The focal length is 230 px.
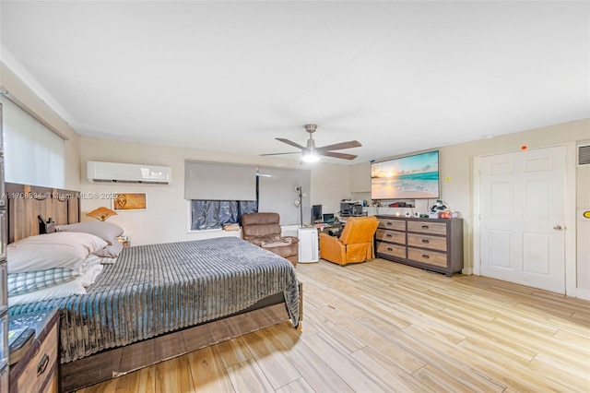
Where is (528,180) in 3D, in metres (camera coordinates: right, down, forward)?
(3.65, -0.25, 3.59)

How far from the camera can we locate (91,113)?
2711 millimetres

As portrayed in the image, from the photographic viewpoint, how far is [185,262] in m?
2.47

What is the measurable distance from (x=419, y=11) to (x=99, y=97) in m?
2.84

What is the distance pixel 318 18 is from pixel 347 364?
252 cm

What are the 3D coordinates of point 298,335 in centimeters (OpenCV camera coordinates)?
(3, 141, 234)

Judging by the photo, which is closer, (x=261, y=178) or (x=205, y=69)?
(x=205, y=69)

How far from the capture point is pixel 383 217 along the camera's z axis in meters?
5.23

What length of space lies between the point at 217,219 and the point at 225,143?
65.8 inches

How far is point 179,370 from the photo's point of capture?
6.11 feet

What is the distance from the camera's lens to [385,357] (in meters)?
2.01

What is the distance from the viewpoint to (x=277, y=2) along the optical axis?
3.97ft

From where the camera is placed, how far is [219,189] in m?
4.79

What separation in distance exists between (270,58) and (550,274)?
15.7 ft

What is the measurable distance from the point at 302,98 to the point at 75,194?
3.46m

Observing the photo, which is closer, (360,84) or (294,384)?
(294,384)

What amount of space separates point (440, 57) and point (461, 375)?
2442 mm

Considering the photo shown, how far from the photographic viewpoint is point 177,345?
1942 millimetres

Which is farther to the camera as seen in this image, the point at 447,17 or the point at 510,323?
the point at 510,323

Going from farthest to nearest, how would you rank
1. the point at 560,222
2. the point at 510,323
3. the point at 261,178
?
1. the point at 261,178
2. the point at 560,222
3. the point at 510,323

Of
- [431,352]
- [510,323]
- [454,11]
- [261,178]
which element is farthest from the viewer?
[261,178]

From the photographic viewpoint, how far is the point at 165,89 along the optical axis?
2166 millimetres

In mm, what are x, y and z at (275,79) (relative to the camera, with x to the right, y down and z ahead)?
(-170, -1002, 1977)
